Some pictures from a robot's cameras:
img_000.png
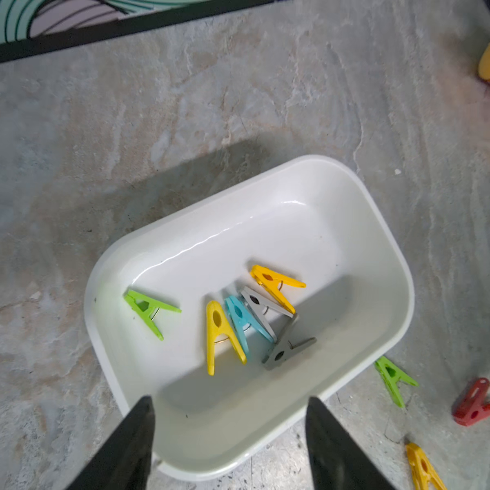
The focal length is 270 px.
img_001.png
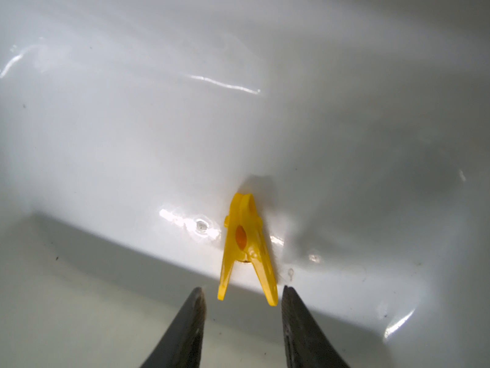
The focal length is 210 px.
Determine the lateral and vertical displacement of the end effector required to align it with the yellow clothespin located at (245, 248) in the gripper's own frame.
Right 3 mm, up 19 mm.
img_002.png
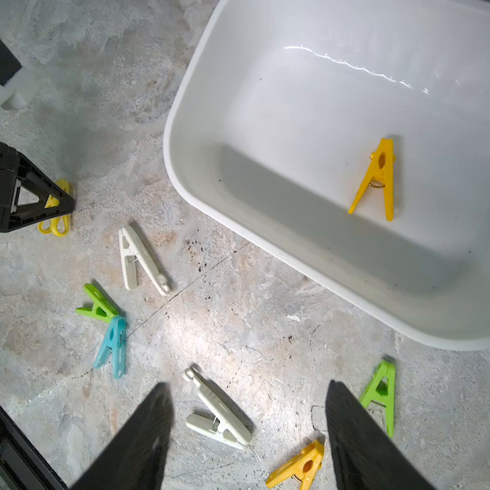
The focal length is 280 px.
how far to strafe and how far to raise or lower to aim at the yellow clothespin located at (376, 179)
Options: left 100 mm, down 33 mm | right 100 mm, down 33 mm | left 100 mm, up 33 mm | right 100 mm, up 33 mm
right 100 mm, up 33 mm
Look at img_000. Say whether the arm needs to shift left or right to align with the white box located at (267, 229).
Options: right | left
right
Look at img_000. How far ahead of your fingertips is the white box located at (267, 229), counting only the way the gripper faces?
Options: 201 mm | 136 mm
201 mm
